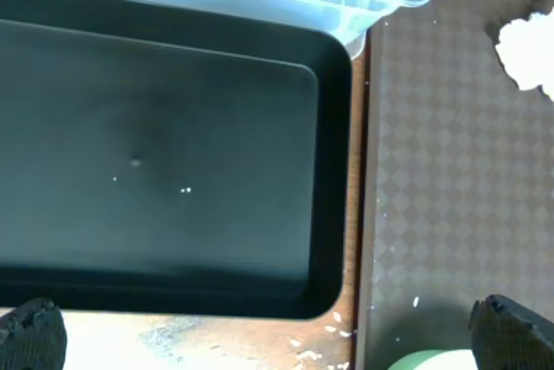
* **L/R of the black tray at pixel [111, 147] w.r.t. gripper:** left
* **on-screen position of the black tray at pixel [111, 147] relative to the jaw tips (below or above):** above
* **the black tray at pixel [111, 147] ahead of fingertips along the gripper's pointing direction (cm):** 21.0
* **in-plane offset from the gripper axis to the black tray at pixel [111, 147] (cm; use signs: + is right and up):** [-10.1, -6.0]
